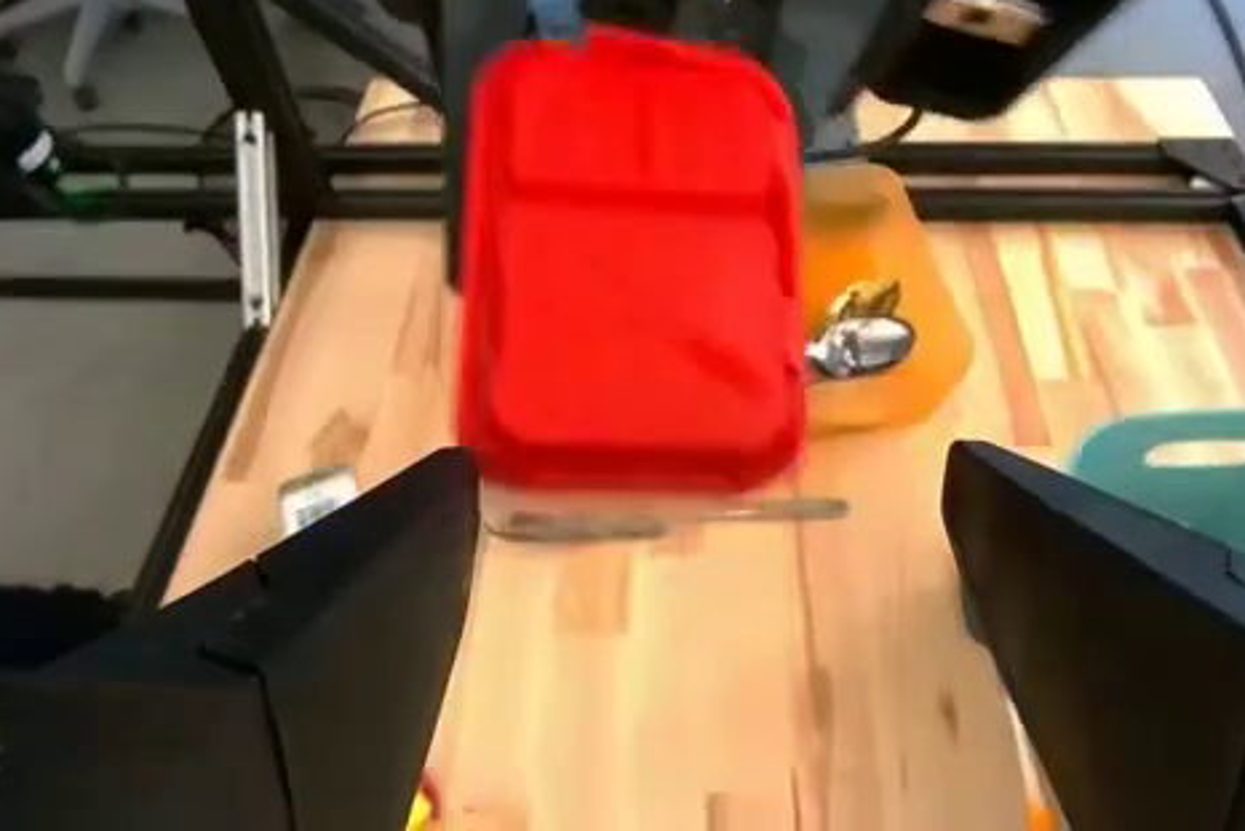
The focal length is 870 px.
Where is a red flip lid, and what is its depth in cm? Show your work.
Location: (634, 177)
Opposite edges: (466, 257), (794, 264)
Span in pixels = sqrt((794 - 466)**2 + (264 - 257)**2) = 328 px
Physical span ~ 4.4 cm
Distance from the camera = focal length * physical span / span in pixels = 870 * 4.4 / 328 = 11.7 cm
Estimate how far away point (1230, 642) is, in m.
0.07
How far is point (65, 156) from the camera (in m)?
0.73
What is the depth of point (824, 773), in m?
0.44
